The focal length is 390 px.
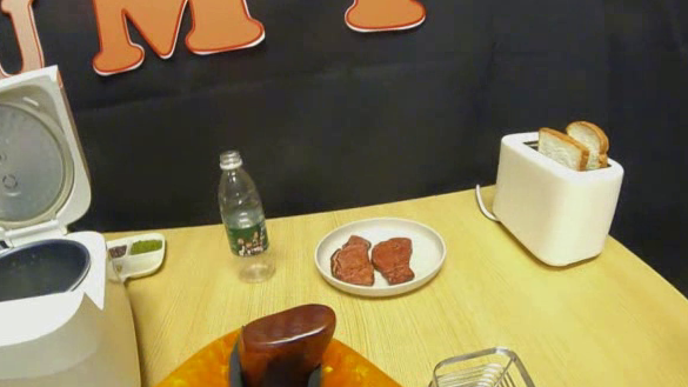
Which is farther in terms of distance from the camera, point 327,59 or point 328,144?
point 328,144

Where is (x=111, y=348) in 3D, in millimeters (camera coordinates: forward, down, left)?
(280, 176, 210)

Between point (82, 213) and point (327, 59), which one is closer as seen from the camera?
point (82, 213)

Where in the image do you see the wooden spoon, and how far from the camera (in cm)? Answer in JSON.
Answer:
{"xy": [284, 345], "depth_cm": 10.2}

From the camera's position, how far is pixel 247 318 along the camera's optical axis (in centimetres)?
48.9

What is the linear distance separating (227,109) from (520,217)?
0.572 meters

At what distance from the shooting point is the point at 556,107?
0.734 m

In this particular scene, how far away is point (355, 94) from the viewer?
69.8 centimetres

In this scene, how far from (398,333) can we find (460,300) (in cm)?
10.2

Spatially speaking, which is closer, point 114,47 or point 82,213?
point 82,213

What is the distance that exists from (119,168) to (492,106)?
818 mm

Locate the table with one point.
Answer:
(572, 368)

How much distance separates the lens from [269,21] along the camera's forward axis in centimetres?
61.6

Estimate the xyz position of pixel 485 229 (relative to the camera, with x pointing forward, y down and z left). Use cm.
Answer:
(63.3, 7.5, -25.2)

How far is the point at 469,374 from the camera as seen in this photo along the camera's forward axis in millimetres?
305

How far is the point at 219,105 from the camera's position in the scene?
681 millimetres

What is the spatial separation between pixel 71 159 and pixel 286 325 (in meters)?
0.440

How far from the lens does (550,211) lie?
0.472 meters

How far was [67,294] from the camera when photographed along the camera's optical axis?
0.253 metres
